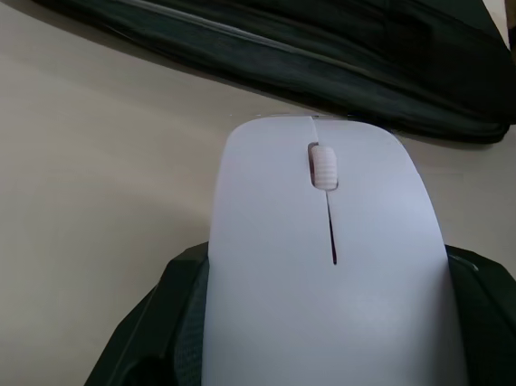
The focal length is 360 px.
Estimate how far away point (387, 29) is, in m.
0.245
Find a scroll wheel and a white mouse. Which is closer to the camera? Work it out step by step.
Scroll wheel: pixel (324, 164), depth ≈ 9.3 cm
White mouse: pixel (320, 345), depth ≈ 7.2 cm
Compare the depths: 7.2 < 9.3
Closer to the camera: white mouse
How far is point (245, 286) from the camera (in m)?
0.077
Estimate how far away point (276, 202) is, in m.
0.087
